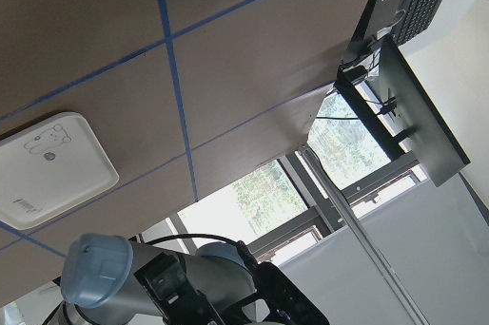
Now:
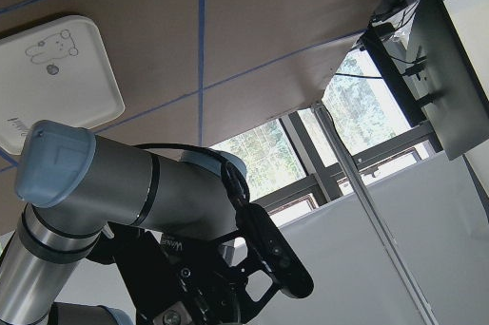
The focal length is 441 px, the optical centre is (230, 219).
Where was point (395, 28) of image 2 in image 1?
[367, 69]
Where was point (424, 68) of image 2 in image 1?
[396, 107]
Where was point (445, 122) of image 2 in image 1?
[423, 153]
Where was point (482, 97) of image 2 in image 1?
[448, 134]
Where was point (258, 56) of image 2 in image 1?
[237, 116]
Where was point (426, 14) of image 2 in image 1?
[388, 61]
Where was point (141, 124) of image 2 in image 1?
[136, 187]
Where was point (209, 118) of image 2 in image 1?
[201, 173]
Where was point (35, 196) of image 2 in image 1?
moved
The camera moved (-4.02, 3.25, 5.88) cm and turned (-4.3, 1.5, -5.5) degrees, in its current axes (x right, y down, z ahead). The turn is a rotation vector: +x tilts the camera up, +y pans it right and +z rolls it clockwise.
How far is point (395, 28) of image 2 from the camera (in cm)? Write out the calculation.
In image 1: (367, 69)
Lens distortion: small
With the camera's turn undone = (367, 69) rotated by (4.3, -1.5, 5.5) degrees = (374, 46)
Parallax in x = 374 - 395 = -21 px
Pixels from centre = 374 - 230 = 144 px
Depth = (focal length * move right - pixels from centre * move ahead) / parallax = (441 * (-4.02) - 144 * 5.88) / (-21) = (-1772.82 - 846.72) / (-21) = -2619.54 / (-21) = 124.7 cm
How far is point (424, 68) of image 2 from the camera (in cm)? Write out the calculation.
In image 1: (396, 107)
Lens distortion: small
With the camera's turn undone = (396, 107) rotated by (4.3, -1.5, 5.5) degrees = (398, 89)
Parallax in x = 398 - 424 = -26 px
Pixels from centre = 398 - 230 = 168 px
Depth = (focal length * move right - pixels from centre * move ahead) / parallax = (441 * (-4.02) - 168 * 5.88) / (-26) = (-1772.82 - 987.84) / (-26) = -2760.66 / (-26) = 106.2 cm
